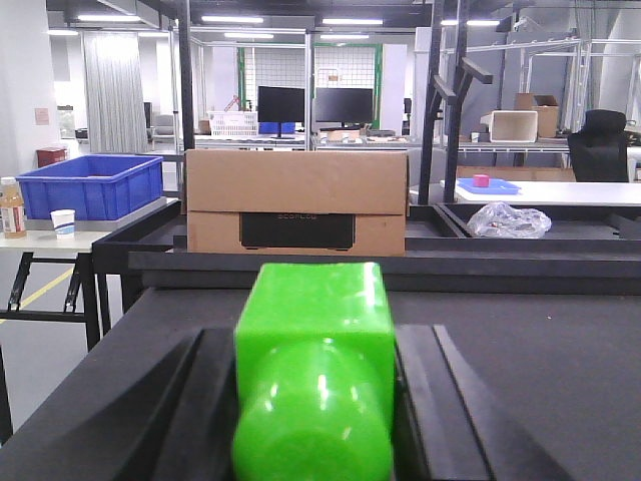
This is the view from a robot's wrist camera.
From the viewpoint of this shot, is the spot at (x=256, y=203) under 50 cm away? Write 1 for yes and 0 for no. 0
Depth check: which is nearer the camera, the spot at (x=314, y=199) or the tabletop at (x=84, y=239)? That's the spot at (x=314, y=199).
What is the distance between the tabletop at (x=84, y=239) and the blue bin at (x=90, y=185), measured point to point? 17.1 cm
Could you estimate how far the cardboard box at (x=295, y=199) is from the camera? Looks like 100.2 cm.
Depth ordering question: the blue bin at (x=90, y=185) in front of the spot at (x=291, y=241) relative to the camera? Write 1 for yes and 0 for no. 0
